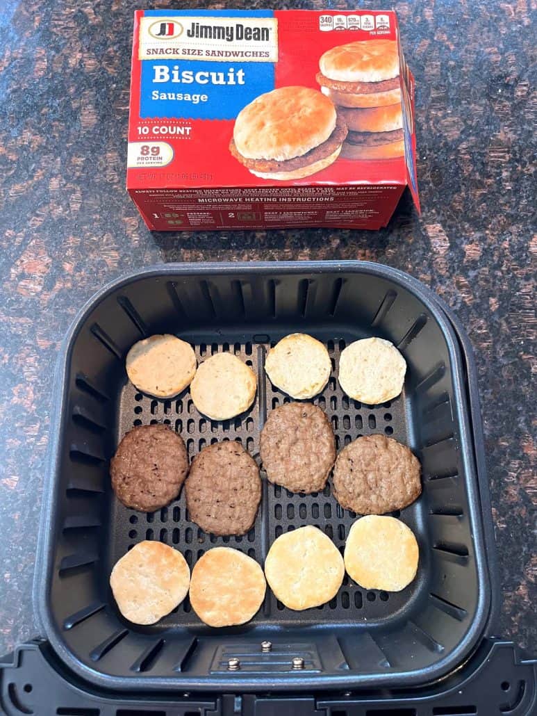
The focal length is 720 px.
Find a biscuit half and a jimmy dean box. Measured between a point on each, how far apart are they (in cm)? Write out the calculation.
Biscuit half: pixel (149, 582), depth ≈ 45.1 cm
Jimmy dean box: pixel (269, 119), depth ≈ 44.2 cm
Gap in the image plane ≈ 29.5 cm
Depth gap = 45.1 − 44.2 = 0.9 cm
Distance = √(gap in the image plane² + depth gap²) = √(29.5² + 0.9²) = 29.5 cm
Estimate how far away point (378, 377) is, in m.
0.48
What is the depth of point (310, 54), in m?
0.45
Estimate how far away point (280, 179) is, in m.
0.44
